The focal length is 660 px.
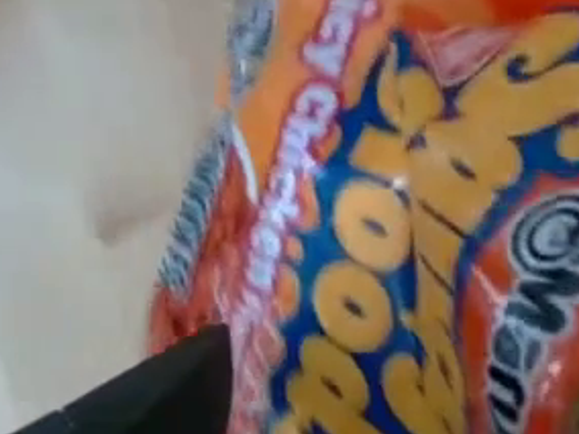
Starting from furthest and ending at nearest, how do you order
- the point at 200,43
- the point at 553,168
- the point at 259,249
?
1. the point at 200,43
2. the point at 259,249
3. the point at 553,168

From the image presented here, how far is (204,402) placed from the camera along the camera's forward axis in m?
0.093

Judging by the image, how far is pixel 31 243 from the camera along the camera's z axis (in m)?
0.190

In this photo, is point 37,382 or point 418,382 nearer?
point 418,382

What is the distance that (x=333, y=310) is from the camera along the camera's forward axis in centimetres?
9.2

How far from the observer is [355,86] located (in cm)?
9.5

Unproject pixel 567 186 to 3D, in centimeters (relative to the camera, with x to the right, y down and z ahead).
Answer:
(3.3, -0.4, 7.6)

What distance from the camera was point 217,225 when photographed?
111mm

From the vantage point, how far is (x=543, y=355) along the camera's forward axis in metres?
0.074

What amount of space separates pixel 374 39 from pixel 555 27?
2.5cm

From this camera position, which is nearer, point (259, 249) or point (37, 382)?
point (259, 249)

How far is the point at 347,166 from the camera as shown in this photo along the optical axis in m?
0.093

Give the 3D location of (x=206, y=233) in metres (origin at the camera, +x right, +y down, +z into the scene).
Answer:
(-0.013, 0.003, 0.114)

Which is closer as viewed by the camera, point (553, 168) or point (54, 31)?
point (553, 168)

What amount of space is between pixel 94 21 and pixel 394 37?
0.384 feet

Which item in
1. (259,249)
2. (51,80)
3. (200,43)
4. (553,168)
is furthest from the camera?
(51,80)

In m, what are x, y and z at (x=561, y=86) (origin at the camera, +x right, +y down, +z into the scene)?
(0.033, -0.016, 0.079)

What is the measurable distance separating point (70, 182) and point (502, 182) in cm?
13.5

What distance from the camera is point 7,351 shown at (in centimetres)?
19.0

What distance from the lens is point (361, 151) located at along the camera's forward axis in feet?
0.304

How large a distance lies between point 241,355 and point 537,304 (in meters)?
0.046
